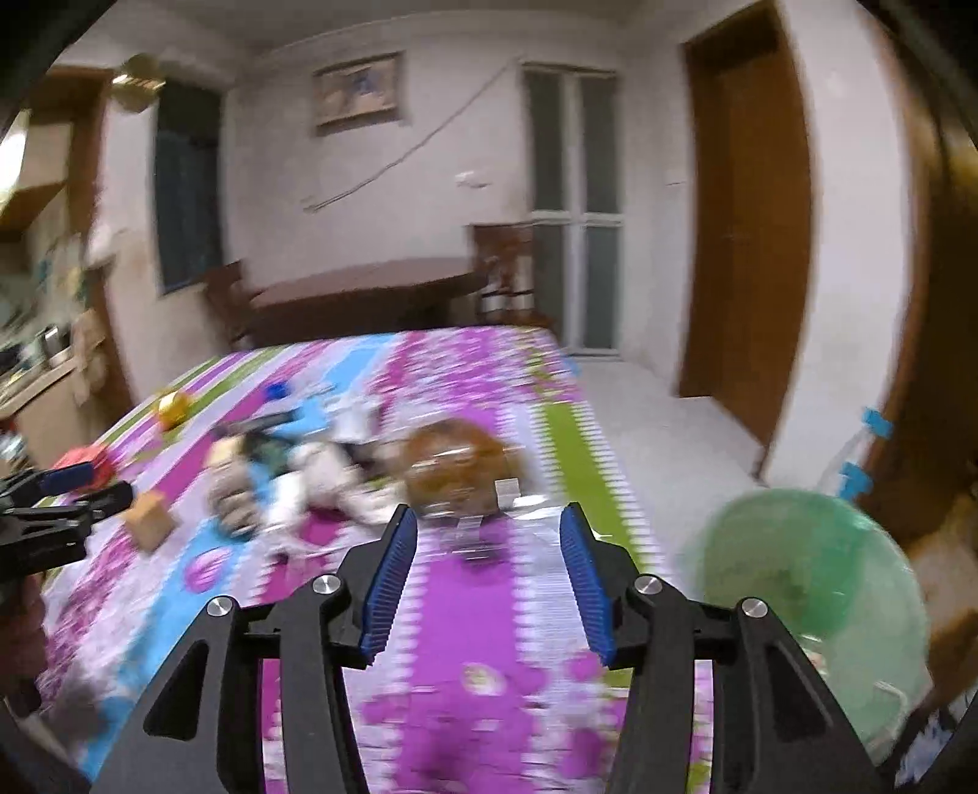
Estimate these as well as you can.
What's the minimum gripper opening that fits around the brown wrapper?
around 9.2 centimeters
